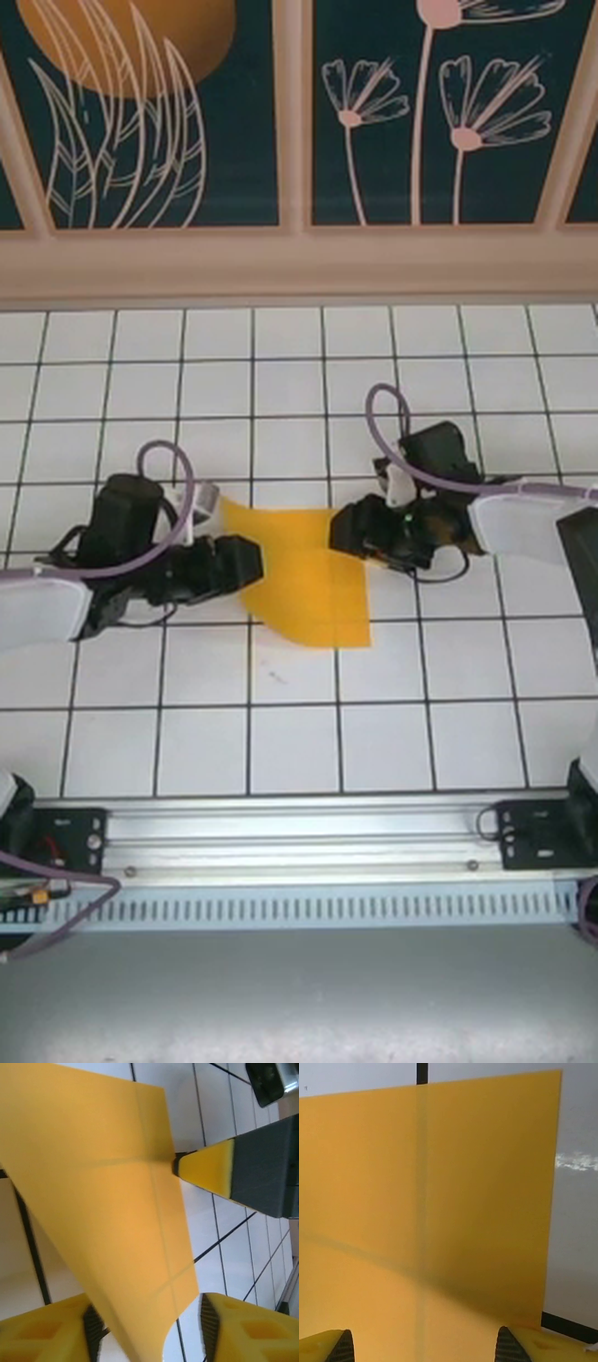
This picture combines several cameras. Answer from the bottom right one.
Find the left/right offset of the sheet located at (x=356, y=1221) relative to the tips of the gripper. [cm] Positive means right. -2.4
How far up or down in the gripper frame must the TCP shift to be aligned with the sheet located at (x=356, y=1221)? [cm] Positive means up. 1.5
remaining gripper advance to the sheet located at (x=356, y=1221)? [cm] 4.2
